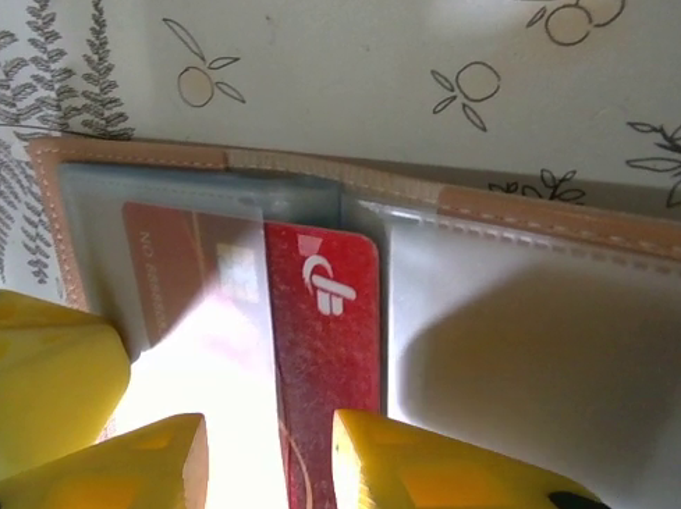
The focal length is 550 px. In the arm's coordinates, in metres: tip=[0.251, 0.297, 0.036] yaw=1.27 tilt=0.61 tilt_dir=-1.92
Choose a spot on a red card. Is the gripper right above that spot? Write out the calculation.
Red card: pixel (323, 314)
Going straight down, the gripper lands at: (303, 402)
Offset right in the image ≈ 0.004 m
Offset up in the image ≈ 0.020 m
Image right, in the arm's axes = (cos(yaw), sin(yaw)) = (cos(1.27), sin(1.27)) = (0.296, 0.955)
Image up, in the arm's axes = (-sin(yaw), cos(yaw)) = (-0.955, 0.296)
Move = offset right × image right + offset up × image up = 0.004 × (0.296, 0.955) + 0.020 × (-0.955, 0.296) = (-0.018, 0.010) m
New position = tip + move = (0.251, 0.297) + (-0.018, 0.010) = (0.233, 0.307) m
Distance to move = √((-0.018)² + 0.010²) = 0.021 m
Lined up (within 0.02 m)? 0.021 ≥ 0.02, so no
